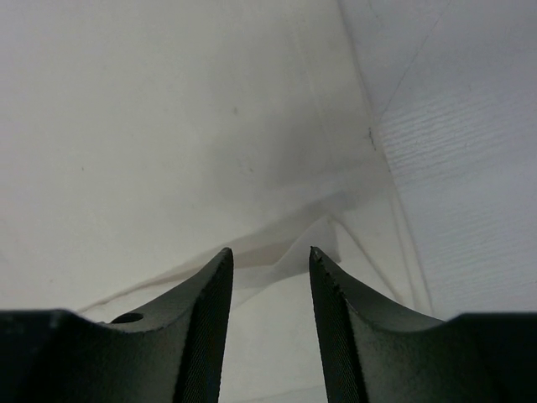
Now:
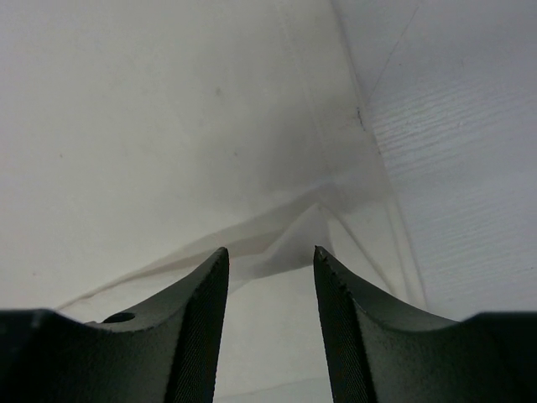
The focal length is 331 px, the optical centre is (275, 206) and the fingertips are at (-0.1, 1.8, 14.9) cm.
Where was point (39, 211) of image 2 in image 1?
[58, 219]
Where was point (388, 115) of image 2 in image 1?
[398, 135]
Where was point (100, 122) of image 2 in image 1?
[118, 134]
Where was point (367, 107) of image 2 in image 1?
[378, 128]
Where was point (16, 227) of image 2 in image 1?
[35, 235]
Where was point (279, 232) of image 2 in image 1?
[289, 243]
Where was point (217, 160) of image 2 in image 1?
[230, 171]
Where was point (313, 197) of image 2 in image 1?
[323, 210]
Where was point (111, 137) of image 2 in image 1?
[128, 148]
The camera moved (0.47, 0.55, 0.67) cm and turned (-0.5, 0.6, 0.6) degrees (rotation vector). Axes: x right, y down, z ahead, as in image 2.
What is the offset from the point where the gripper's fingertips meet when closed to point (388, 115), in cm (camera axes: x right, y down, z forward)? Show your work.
Match in image 1: (398, 135)
Lens distortion: small
Without the rotation = (398, 135) rotated by (0.5, -0.6, -0.6) degrees = (394, 131)
Parallax in y = 131 − 115 = 16 px
Pixels from centre = 131 − 206 = -75 px
Depth = (focal length × move down − pixels from centre × move ahead) ÷ parallax = (331 × 0.55 − (-75) × 0.67) ÷ 16 = (182.05 − (-50.25)) ÷ 16 = 232.3 ÷ 16 = 14.5 cm
Right of the camera = (x − centre x) × depth ÷ focal length = (388 − 275) × 14.5 ÷ 331 = 5.0 cm
Down from the camera = (y − centre y) × depth ÷ focal length = (115 − 206) × 14.5 ÷ 331 = -4.0 cm
Offset = (right, down, depth) − fingertips = (5.0, -4.0, 14.5) − (-0.1, 1.8, 14.9) = (5.1, -5.8, -0.4) cm
Is that point where the fingertips would close? no
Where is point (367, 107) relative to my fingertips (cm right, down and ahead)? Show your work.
Match in image 1: (378, 128)
Lens distortion: small
Without the rotation = (378, 128) rotated by (0.5, -0.6, -0.6) degrees = (374, 124)
Parallax in y = 124 − 107 = 17 px
Pixels from centre = 124 − 206 = -82 px
Depth = (focal length × move down − pixels from centre × move ahead) ÷ parallax = (331 × 0.55 − (-82) × 0.67) ÷ 17 = (182.05 − (-54.94)) ÷ 17 = 236.99 ÷ 17 = 13.9 cm
Right of the camera = (x − centre x) × depth ÷ focal length = (367 − 275) × 13.9 ÷ 331 = 3.9 cm
Down from the camera = (y − centre y) × depth ÷ focal length = (107 − 206) × 13.9 ÷ 331 = -4.2 cm
Offset = (right, down, depth) − fingertips = (3.9, -4.2, 13.9) − (-0.1, 1.8, 14.9) = (4.0, -6.0, -1.0) cm
Is that point where the fingertips would close? no
